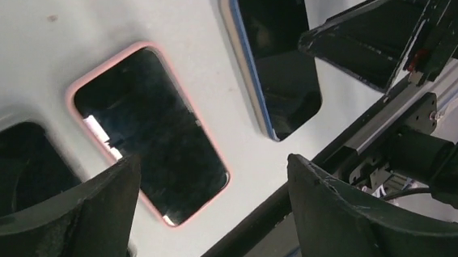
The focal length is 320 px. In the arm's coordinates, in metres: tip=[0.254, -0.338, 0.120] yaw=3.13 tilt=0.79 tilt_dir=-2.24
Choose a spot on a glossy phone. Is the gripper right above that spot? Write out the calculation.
Glossy phone: at (263, 6)
Going straight down, the gripper lands at: (143, 116)
Error right in the image ≈ 0.100 m
Error up in the image ≈ 0.077 m
Image right, in the arm's axes = (cos(yaw), sin(yaw)) = (cos(3.13), sin(3.13)) = (-1.000, 0.012)
Image up, in the arm's axes = (-sin(yaw), cos(yaw)) = (-0.012, -1.000)
Move = error right × image right + error up × image up = 0.100 × (-1.000, 0.012) + 0.077 × (-0.012, -1.000) = (-0.101, -0.076) m
Target = tip + move = (0.254, -0.338) + (-0.101, -0.076) = (0.153, -0.414) m
Length of the move = √((-0.101)² + (-0.076)²) = 0.126 m
Lined up (within 0.02 m)? 0.126 ≥ 0.02, so no
